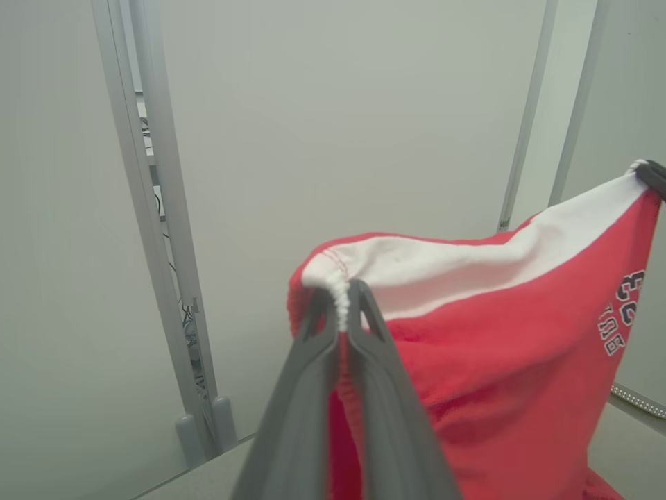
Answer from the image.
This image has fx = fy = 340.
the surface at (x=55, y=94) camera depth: 13.7 inches
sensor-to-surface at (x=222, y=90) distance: 17.1 inches
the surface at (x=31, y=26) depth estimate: 12.8 inches
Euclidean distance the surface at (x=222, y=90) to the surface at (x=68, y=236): 9.8 inches
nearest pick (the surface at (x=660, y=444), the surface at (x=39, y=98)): the surface at (x=39, y=98)
